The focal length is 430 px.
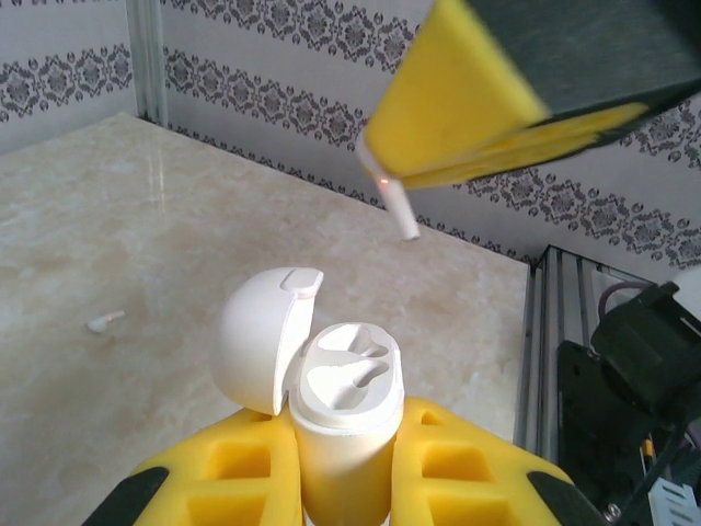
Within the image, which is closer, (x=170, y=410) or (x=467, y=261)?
(x=170, y=410)

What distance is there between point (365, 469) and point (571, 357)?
18.42 inches

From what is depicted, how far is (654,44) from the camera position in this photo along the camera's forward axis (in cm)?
8.7

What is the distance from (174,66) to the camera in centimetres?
74.2

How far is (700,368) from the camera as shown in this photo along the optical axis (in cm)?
29.2

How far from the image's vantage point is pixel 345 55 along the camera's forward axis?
62.5 cm

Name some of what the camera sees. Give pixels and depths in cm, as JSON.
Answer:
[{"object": "charging case", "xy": [345, 411], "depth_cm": 7.1}]

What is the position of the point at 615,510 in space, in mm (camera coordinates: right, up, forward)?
(216, -193, 339)

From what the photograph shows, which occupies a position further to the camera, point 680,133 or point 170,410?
point 680,133

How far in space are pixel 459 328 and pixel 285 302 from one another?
43.6 cm

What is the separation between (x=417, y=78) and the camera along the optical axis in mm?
97

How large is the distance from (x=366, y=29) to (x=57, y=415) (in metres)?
0.576

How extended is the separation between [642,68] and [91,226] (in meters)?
0.541

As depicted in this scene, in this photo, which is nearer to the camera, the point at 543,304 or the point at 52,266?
the point at 52,266

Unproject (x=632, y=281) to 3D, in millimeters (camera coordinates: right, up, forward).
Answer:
(398, -20, 587)

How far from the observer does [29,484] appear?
28.5cm

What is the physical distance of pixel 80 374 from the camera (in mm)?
352

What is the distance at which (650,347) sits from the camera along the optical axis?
315 mm
